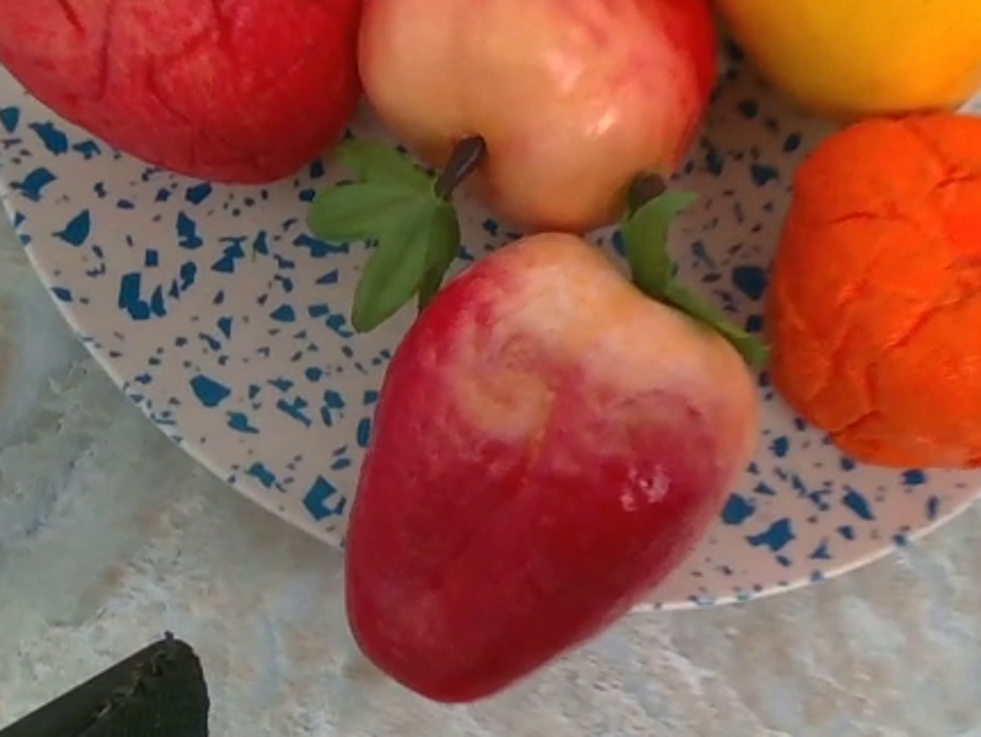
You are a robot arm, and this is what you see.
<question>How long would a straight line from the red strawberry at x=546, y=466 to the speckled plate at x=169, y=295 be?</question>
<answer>Estimated: 8.8 centimetres.</answer>
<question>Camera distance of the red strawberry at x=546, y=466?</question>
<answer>Roughly 12.5 centimetres from the viewpoint.</answer>
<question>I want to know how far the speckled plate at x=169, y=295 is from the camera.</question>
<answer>About 16.5 centimetres from the camera.</answer>
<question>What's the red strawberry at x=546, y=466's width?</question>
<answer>5.1 centimetres</answer>
